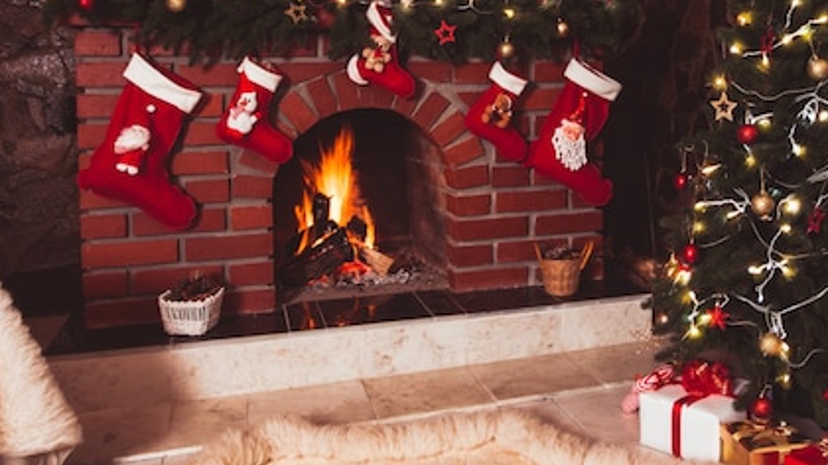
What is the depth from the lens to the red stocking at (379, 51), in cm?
301.2
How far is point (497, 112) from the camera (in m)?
3.166
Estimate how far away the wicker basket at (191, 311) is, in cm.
278.1
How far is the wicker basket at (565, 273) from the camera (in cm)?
322.1
